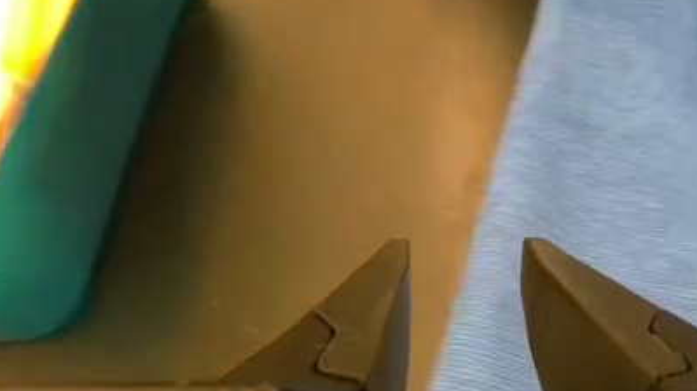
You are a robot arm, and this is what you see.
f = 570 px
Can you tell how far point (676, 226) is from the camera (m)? around 0.187m
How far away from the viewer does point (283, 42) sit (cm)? around 29.9cm
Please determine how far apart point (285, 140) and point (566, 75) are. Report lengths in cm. around 12.7cm
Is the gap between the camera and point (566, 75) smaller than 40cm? yes
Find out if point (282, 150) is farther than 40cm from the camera no
